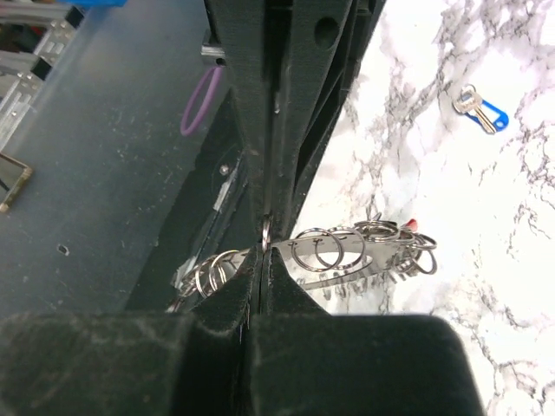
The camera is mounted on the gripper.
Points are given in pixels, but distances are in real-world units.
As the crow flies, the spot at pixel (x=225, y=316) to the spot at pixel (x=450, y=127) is 0.34 meters.
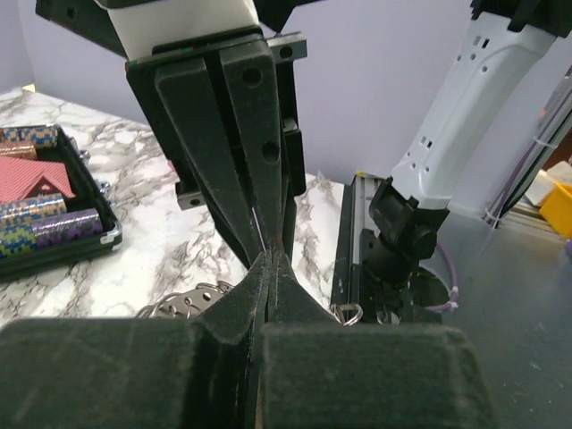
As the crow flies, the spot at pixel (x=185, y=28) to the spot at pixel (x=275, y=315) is 0.12 meters.
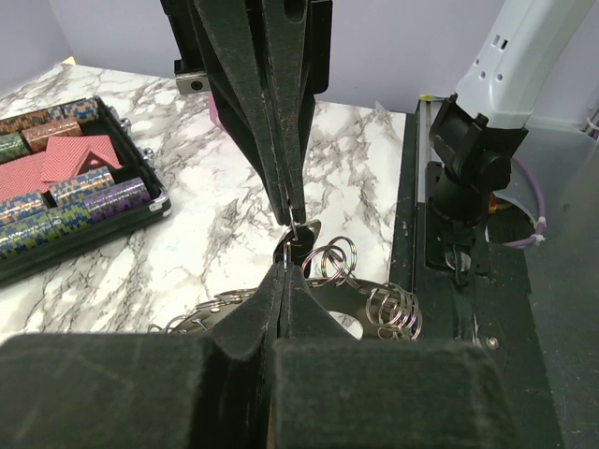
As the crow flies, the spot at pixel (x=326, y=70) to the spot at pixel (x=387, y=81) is 0.54 meters.
